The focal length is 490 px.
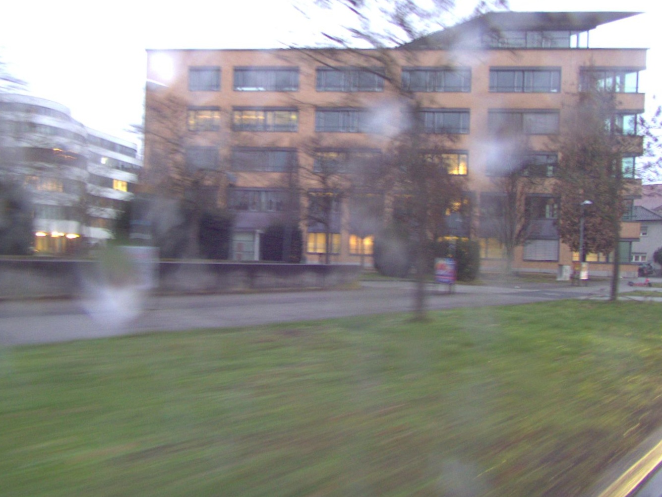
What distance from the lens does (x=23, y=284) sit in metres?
10.1

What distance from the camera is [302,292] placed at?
48.2ft

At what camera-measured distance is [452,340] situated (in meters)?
8.11

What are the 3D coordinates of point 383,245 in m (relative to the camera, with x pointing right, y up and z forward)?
(2.51, 0.13, 24.74)

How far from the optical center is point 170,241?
60.0 feet

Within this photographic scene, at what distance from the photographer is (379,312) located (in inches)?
417

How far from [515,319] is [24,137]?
43.4 ft

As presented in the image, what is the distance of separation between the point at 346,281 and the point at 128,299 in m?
8.66

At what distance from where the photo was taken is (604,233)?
35.6m

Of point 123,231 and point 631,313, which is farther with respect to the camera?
point 123,231

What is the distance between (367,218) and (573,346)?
24.5 metres

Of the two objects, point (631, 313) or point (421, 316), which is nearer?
point (421, 316)

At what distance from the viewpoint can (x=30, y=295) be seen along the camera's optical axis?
10.2m

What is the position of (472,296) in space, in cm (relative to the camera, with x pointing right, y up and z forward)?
(459, -154, 1683)

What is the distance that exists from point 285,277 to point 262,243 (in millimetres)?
7271

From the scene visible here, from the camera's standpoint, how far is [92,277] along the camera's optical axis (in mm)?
11173

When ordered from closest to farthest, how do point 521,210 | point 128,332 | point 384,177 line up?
point 128,332
point 384,177
point 521,210

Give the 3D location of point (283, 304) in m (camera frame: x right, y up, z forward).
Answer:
(-1.15, -1.28, 11.65)

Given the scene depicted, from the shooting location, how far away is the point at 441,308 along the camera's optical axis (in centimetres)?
1222

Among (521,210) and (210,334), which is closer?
(210,334)

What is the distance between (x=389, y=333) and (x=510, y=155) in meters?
31.7

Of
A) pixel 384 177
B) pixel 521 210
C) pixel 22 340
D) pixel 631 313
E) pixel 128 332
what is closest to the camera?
pixel 22 340

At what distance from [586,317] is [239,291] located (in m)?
8.69
